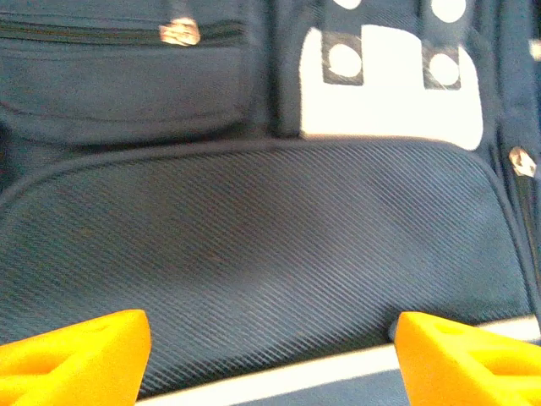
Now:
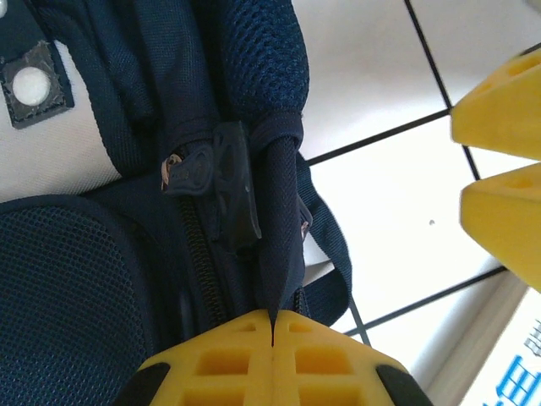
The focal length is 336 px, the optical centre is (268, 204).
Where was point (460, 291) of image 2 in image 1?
out of view
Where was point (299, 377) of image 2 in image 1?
on the gripper
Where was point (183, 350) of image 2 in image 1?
on the gripper
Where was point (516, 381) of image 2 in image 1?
out of view
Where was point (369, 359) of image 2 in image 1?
on the gripper
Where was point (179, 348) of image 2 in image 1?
on the gripper
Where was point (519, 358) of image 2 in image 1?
out of view
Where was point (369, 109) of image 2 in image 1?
out of view
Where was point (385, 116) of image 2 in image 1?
out of view
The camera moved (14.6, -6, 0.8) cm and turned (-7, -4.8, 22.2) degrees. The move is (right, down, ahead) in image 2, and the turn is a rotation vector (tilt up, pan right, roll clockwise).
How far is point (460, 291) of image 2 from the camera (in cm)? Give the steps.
In image 1: out of view, so can't triangulate
Depth by eye ≈ 19.9 cm
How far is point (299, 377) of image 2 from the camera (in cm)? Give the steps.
In image 1: it moves with the camera, so can't triangulate
Depth by eye ≈ 6.0 cm
